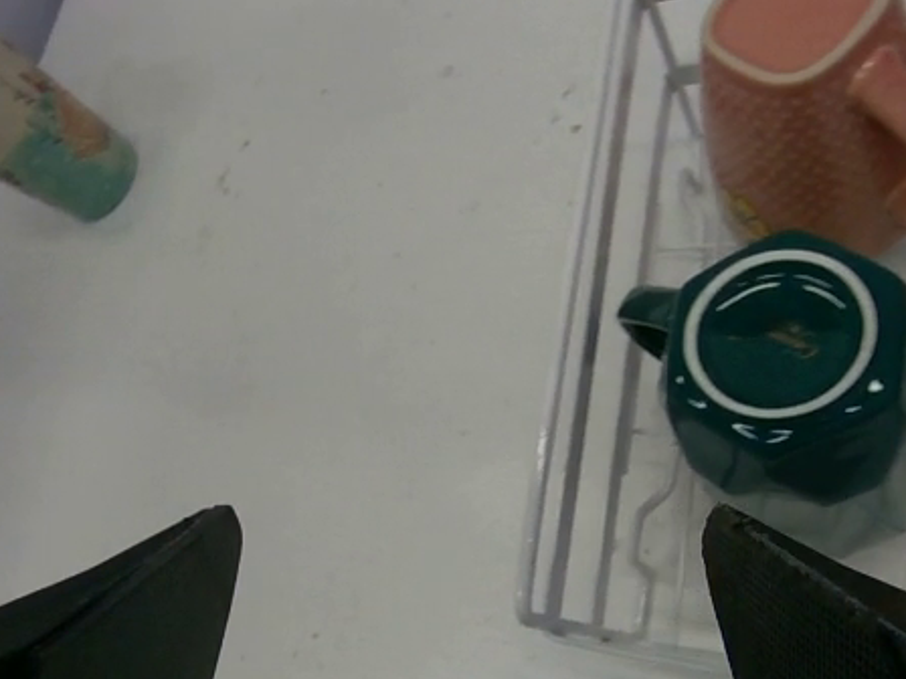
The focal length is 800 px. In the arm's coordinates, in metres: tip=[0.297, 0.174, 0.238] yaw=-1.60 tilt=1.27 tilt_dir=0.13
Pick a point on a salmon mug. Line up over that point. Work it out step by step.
Salmon mug: pixel (828, 132)
Where the gripper would land: (713, 624)
Offset right in the picture: about 0.074 m
Offset up in the picture: about 0.132 m
Picture right, in the arm's axes = (cos(yaw), sin(yaw)) = (cos(-1.60), sin(-1.60)) = (-0.029, -1.000)
Picture up, in the arm's axes = (-sin(yaw), cos(yaw)) = (1.000, -0.029)
Move = offset right * picture right + offset up * picture up = 0.074 * (-0.029, -1.000) + 0.132 * (1.000, -0.029) = (0.130, -0.078) m
Goal = tip + move = (0.297, 0.174) + (0.130, -0.078) = (0.427, 0.096) m
Length of the move = sqrt(0.130^2 + (-0.078)^2) = 0.152 m
Lined up already (within 0.02 m)? 0.152 >= 0.02, so no
